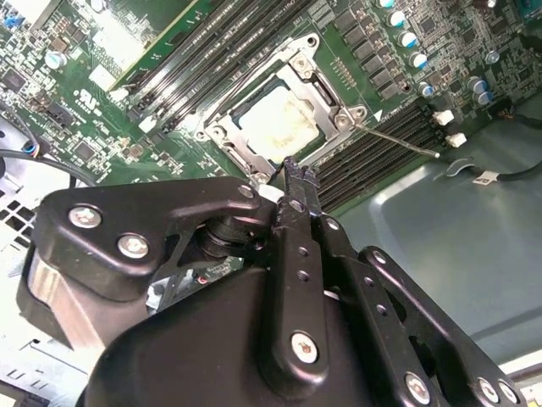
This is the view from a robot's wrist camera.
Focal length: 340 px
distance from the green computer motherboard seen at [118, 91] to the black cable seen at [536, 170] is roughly 240 mm
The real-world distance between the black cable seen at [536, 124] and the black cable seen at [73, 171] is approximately 301 mm.
